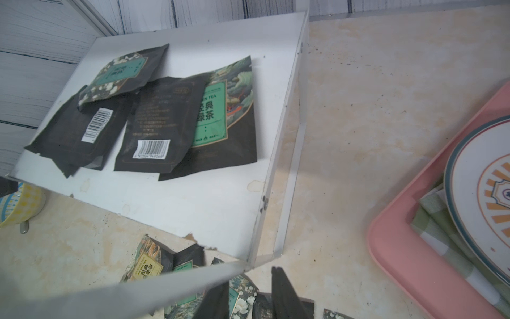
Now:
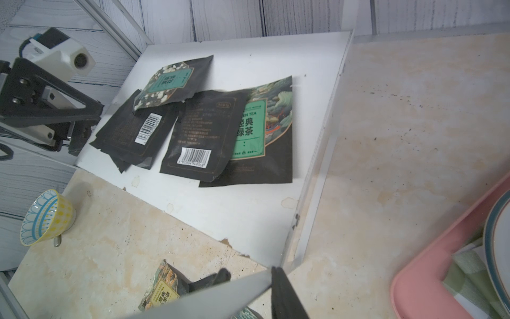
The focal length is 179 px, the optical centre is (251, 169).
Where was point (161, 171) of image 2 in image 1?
moved
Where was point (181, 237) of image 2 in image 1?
hidden
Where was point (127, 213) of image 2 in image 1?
hidden
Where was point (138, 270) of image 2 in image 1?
[118, 247]
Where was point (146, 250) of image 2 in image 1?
[126, 226]
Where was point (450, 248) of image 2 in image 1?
[417, 195]
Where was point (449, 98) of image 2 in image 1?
[415, 66]
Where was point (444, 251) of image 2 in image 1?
[412, 198]
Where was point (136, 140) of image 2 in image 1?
moved
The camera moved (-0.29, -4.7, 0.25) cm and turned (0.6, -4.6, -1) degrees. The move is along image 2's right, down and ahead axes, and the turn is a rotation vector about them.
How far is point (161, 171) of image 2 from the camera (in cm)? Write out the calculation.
In image 1: it moved, so can't triangulate
Estimated depth ≈ 17.2 cm
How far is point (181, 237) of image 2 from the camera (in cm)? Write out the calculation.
In image 1: hidden, so can't triangulate
Estimated depth ≈ 33.1 cm
